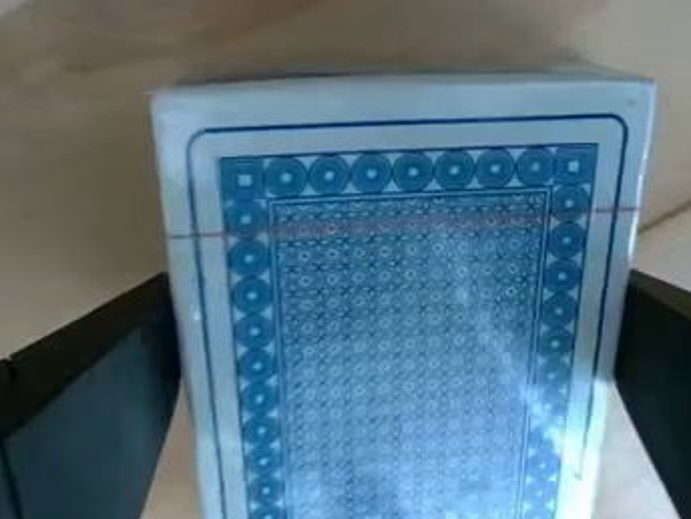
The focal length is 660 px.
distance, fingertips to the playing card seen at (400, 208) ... 0.028 metres
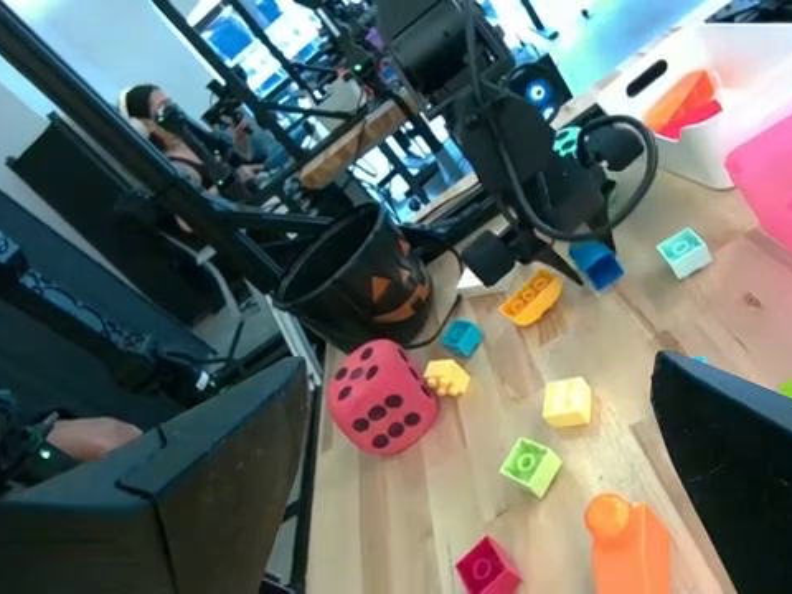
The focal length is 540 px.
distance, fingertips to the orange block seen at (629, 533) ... 0.240 metres
